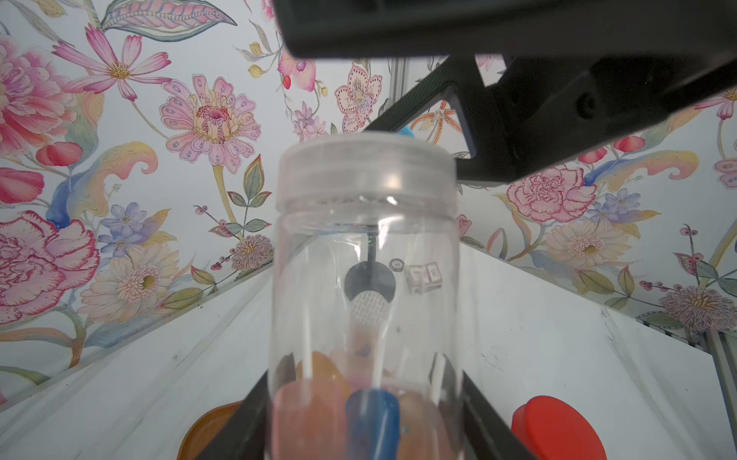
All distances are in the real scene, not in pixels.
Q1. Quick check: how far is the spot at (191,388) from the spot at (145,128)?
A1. 13.7in

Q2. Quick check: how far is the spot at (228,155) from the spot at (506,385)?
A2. 22.5in

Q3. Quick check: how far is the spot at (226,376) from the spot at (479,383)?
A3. 14.4in

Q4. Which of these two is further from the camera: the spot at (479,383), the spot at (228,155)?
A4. The spot at (228,155)

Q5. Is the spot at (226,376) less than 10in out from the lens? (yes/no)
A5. No

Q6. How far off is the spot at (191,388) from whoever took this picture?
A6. 14.0in

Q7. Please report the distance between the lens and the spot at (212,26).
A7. 15.4in

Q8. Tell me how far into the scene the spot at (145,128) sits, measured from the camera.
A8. 14.6in

